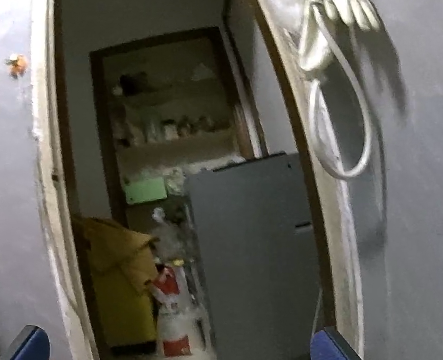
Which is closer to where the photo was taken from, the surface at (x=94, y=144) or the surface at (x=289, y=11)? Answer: The surface at (x=289, y=11)
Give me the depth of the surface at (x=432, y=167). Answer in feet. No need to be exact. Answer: Approx. 2 feet
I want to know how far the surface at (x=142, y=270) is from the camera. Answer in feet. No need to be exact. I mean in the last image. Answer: Approx. 5 feet
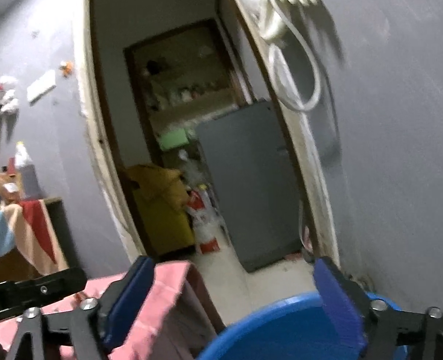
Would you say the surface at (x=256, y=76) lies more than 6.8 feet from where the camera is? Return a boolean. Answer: False
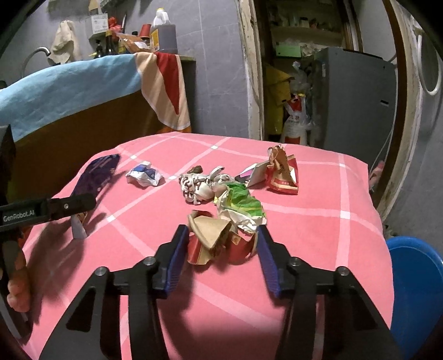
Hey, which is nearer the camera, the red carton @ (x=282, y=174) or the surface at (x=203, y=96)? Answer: The red carton @ (x=282, y=174)
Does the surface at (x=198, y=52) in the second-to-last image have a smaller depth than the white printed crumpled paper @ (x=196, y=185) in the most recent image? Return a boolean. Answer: False
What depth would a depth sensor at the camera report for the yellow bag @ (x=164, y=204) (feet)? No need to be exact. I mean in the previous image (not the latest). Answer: Approx. 5 feet
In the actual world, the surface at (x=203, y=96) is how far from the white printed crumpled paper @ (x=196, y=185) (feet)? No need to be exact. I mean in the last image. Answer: Approx. 2 feet
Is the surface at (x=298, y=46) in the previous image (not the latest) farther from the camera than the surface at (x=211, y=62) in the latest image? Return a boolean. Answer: True
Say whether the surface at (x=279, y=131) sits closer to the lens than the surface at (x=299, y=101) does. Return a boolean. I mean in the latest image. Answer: False
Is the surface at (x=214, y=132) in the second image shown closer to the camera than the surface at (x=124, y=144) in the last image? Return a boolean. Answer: False
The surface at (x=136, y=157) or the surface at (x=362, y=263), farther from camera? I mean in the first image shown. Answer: The surface at (x=136, y=157)
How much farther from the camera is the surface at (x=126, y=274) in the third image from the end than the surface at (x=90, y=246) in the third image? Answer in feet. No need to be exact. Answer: 5 feet
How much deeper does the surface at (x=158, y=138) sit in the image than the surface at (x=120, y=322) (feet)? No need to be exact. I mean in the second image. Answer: Approx. 6 feet
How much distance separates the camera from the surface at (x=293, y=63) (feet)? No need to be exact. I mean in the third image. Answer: Approx. 4 feet
